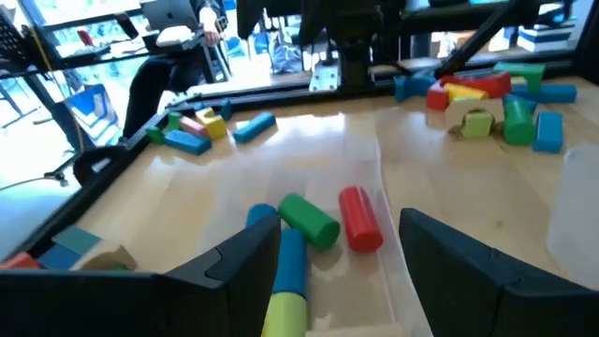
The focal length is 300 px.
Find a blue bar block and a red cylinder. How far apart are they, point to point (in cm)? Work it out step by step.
Blue bar block: pixel (180, 139), depth ~ 48.5 cm
Red cylinder: pixel (362, 232), depth ~ 25.2 cm
Gap in the image plane ~ 26.6 cm
Depth gap = 48.5 - 25.2 = 23.3 cm
Distance = sqrt(gap in the image plane**2 + depth gap**2) = sqrt(26.6**2 + 23.3**2) = 35.4 cm
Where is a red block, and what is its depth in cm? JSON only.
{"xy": [496, 83], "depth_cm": 42.1}
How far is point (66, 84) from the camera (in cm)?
227.5
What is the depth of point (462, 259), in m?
0.068
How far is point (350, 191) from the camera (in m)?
0.296
